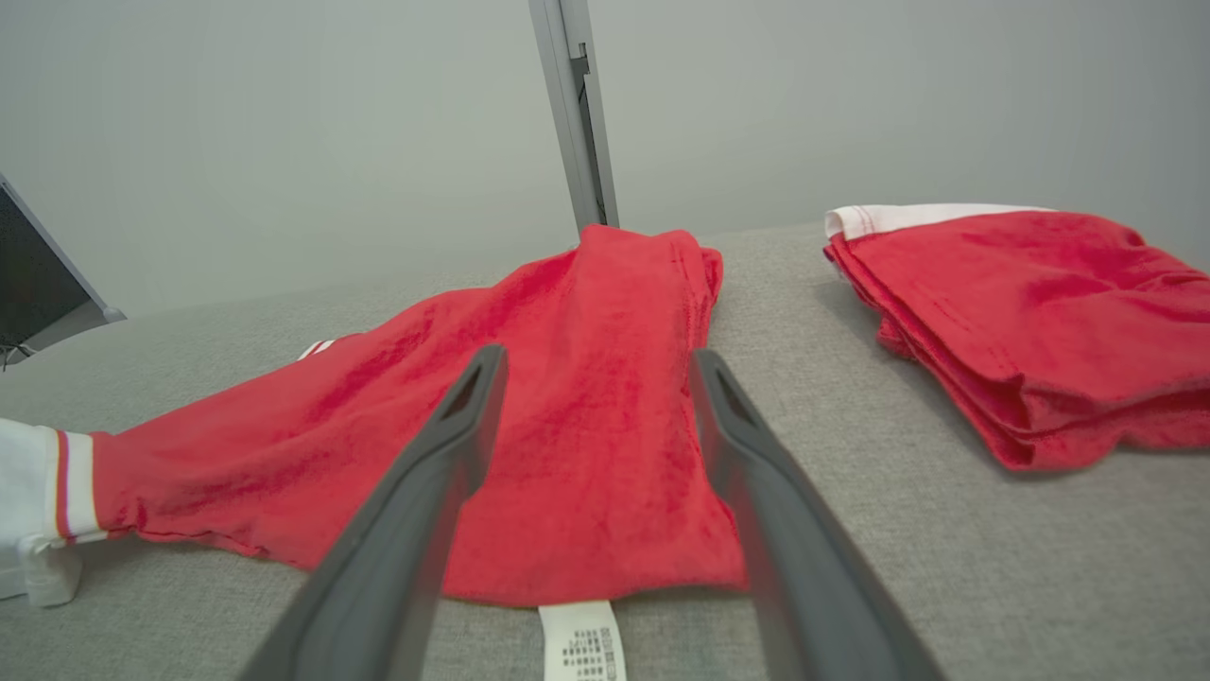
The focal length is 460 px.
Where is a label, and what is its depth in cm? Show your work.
Pixel: (594, 639)
Opposite edges: (544, 646), (620, 639)
Size in the image = sqrt((620 - 544)^2 + (646 - 639)^2) = 76 px
Real size ≈ 2.4 cm
Distance = focal length * real size / size in the image = 460 * 2.4 / 76 = 14.5 cm
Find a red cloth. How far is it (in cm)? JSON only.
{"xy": [1047, 313], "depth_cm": 19.2}
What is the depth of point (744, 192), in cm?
64.0
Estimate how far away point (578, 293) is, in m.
0.24
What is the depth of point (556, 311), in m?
0.26
